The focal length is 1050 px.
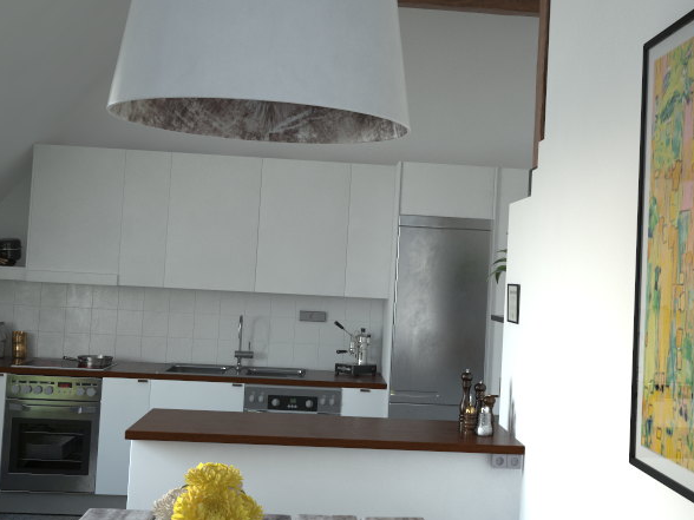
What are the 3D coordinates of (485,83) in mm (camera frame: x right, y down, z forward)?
(1014, -1295, 7573)

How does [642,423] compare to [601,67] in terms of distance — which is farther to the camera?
[601,67]

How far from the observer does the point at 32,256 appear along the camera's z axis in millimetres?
7019

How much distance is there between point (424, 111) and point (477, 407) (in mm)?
3261

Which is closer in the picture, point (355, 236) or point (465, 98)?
point (355, 236)

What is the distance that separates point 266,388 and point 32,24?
2655 mm

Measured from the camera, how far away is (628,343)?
3.04 metres

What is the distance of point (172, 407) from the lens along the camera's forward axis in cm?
675

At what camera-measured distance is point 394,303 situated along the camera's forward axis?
677 centimetres

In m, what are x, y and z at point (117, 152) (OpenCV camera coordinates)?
(-1.52, -0.72, 7.04)

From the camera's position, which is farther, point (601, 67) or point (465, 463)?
point (465, 463)

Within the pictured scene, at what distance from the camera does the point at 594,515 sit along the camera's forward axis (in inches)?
131

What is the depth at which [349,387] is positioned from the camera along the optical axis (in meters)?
6.77

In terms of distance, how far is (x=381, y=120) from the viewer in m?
2.62

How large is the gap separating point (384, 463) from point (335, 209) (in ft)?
9.37

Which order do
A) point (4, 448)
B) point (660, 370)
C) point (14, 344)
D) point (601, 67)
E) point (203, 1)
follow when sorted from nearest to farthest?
point (203, 1)
point (660, 370)
point (601, 67)
point (4, 448)
point (14, 344)

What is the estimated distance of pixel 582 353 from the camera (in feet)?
11.7

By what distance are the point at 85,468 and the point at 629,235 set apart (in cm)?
463

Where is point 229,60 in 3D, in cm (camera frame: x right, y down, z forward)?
(-24, -40, 212)

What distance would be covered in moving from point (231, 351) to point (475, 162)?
2.21m

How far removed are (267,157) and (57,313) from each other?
1.83 meters

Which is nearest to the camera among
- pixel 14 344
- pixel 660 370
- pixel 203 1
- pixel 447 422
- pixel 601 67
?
pixel 203 1

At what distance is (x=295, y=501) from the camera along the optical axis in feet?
14.7
